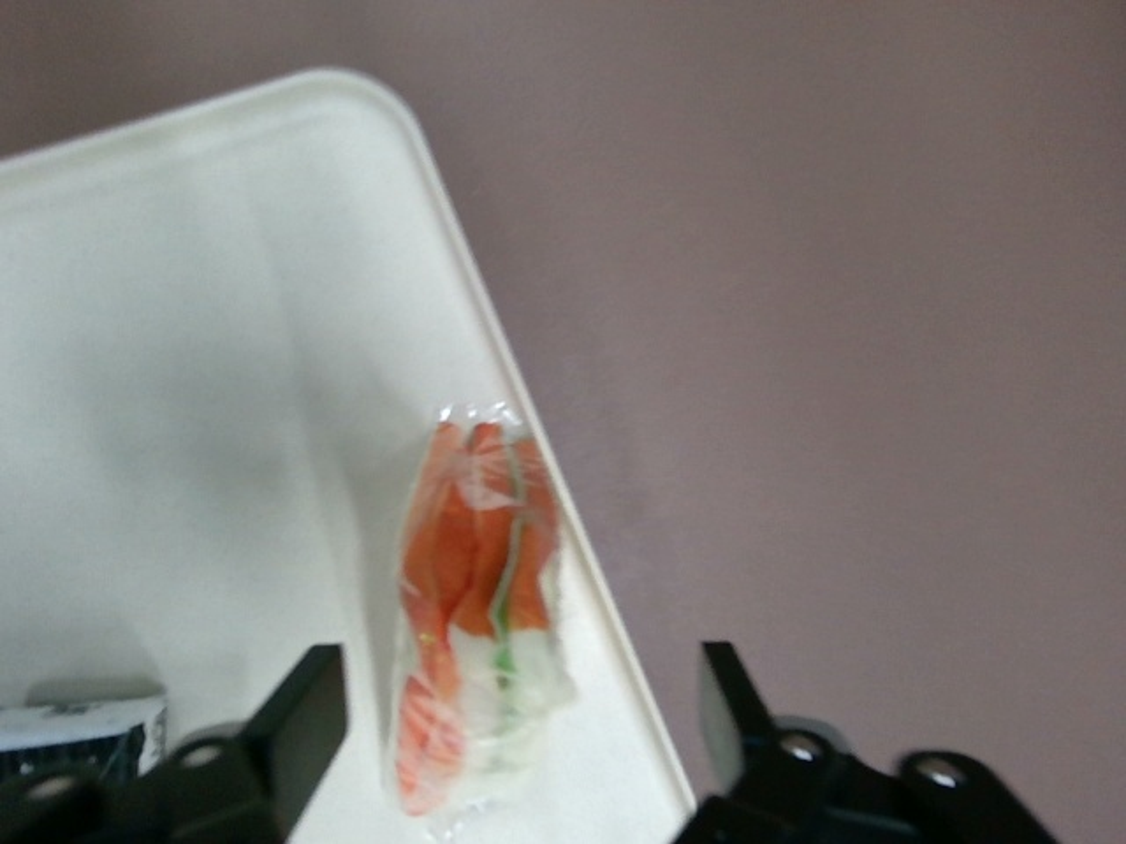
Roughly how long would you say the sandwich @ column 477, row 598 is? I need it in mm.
160 mm
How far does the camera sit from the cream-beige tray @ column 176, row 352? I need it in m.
0.254 m
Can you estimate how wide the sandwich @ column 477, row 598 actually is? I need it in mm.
41 mm
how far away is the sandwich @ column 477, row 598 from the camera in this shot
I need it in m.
0.180 m
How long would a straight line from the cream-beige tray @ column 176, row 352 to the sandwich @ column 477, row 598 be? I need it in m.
0.162 m
